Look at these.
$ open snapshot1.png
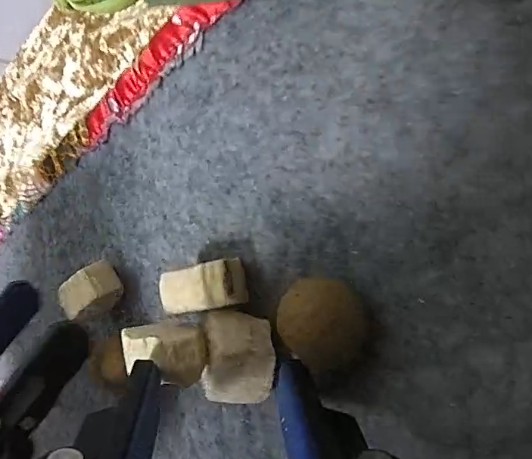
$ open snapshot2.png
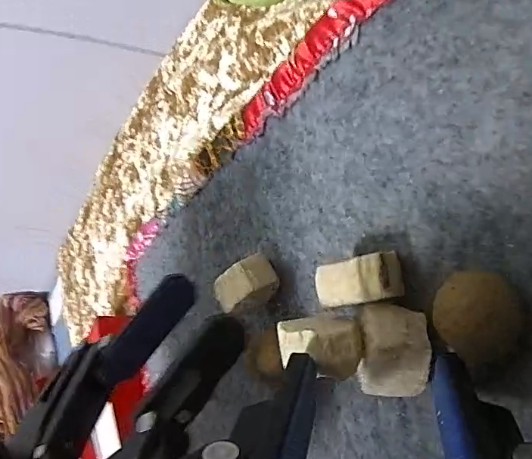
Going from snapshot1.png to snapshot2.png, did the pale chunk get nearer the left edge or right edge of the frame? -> right edge
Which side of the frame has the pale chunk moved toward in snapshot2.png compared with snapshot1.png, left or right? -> right
